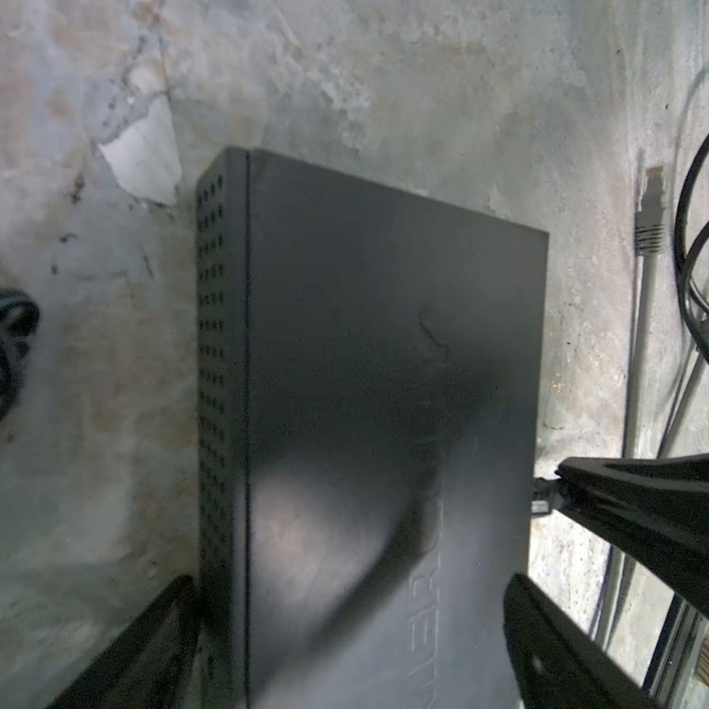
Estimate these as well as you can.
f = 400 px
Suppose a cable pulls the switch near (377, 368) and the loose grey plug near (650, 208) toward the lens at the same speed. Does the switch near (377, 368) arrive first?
yes

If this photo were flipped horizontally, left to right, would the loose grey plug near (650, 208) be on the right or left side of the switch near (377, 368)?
left

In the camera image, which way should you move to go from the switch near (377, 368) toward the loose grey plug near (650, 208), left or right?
right

